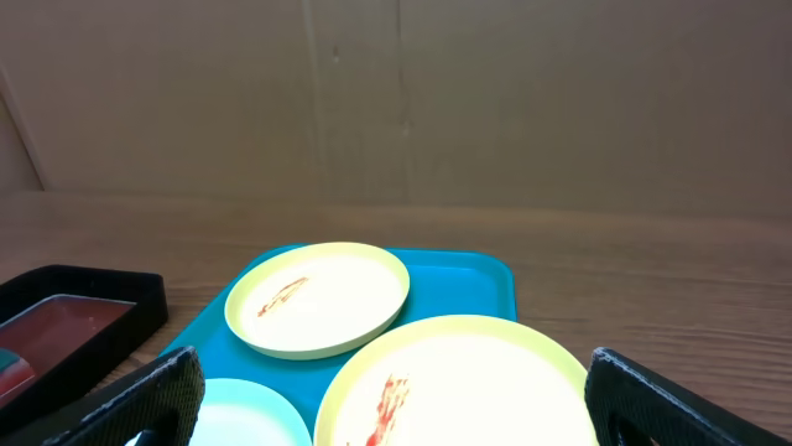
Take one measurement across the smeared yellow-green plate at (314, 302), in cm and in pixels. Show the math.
Physical size ≈ 18.3 cm
Opposite edges: (228, 323), (408, 278)
Size in the image = √((408 − 228)² + (323 − 278)²) = 186 px
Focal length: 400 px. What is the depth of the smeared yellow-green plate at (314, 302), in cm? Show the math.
Depth = focal length × physical size ÷ size in the image = 400 × 18.3 ÷ 186 = 39.4 cm
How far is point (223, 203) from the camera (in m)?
0.72
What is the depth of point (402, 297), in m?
0.40
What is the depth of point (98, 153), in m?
0.80
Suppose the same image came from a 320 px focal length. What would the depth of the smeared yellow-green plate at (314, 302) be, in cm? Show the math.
Depth = focal length × physical size ÷ size in the image = 320 × 18.3 ÷ 186 = 31.5 cm
